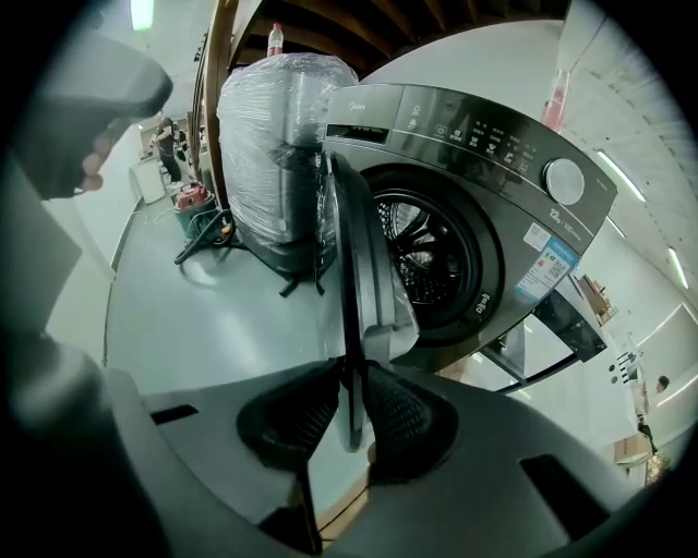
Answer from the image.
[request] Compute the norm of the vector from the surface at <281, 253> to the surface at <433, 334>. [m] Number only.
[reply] 0.774
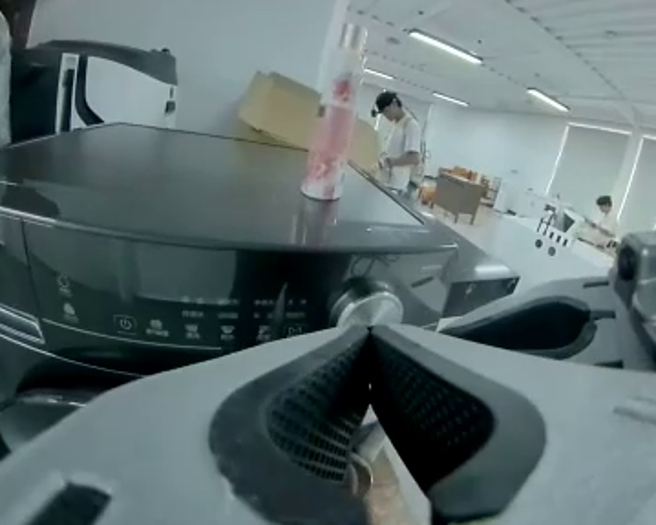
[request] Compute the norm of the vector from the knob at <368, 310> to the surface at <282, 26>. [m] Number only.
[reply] 1.582
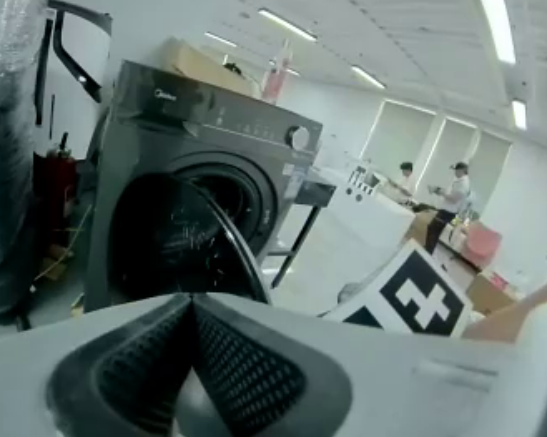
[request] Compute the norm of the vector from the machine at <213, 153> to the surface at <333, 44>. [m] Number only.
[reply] 5.004
